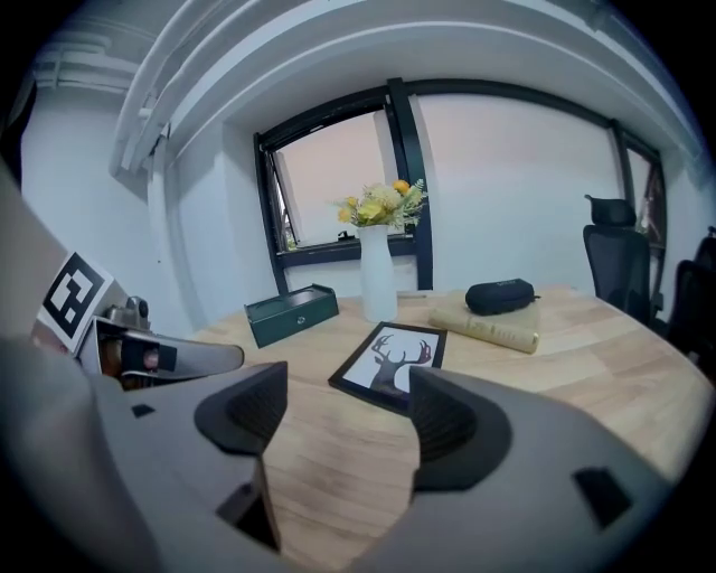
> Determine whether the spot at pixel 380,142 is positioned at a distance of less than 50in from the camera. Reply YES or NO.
YES
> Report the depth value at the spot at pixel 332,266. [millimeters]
approximately 997mm
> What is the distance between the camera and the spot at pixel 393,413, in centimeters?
approximately 18cm
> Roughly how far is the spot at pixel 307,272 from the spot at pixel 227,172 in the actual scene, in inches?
approximately 30in
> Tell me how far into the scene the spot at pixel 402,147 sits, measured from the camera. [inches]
approximately 26in
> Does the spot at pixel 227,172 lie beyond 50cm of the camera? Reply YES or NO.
YES
